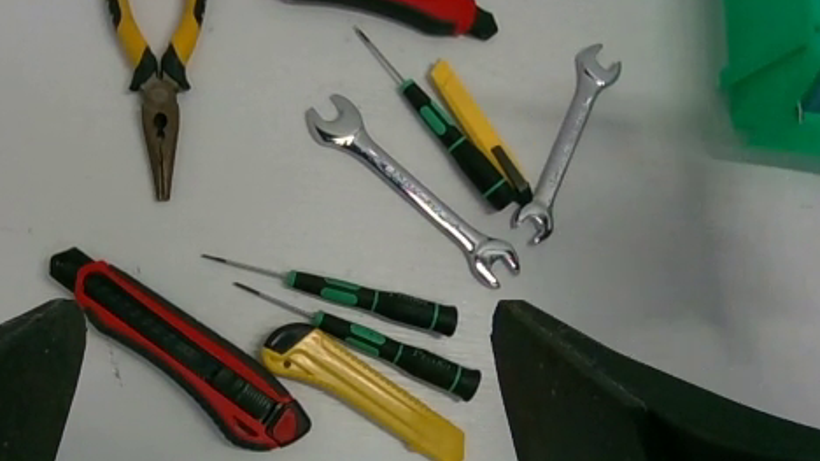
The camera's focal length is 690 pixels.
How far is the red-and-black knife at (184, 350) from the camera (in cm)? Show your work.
Physical size ≈ 15.2 cm
Edges: (66, 251), (291, 441)
Apparent size = √((291 − 66)² + (441 − 251)²) = 294 px
Depth = focal length × physical size / apparent size = 690 × 15.2 / 294 = 35.7 cm
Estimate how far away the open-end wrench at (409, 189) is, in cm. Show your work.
Physical size ≈ 13.0 cm
Edges: (332, 120), (495, 266)
Apparent size = √((495 − 332)² + (266 − 120)²) = 219 px
Depth = focal length × physical size / apparent size = 690 × 13.0 / 219 = 41.0 cm
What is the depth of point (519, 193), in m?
0.41
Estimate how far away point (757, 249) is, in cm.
44.4
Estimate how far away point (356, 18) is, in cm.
43.0
